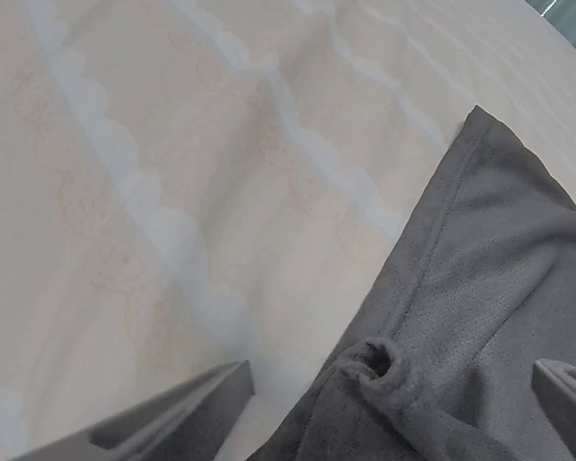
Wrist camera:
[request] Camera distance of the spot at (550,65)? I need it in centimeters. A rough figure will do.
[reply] Somewhere near 38 cm.
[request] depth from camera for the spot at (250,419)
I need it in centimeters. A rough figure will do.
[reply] The depth is 9 cm.
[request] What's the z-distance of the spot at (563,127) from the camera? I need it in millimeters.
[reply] Roughly 257 mm.
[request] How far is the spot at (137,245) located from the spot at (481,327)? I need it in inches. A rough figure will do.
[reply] ~5 in
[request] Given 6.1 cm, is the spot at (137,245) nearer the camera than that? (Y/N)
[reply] N
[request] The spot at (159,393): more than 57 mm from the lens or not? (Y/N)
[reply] Y
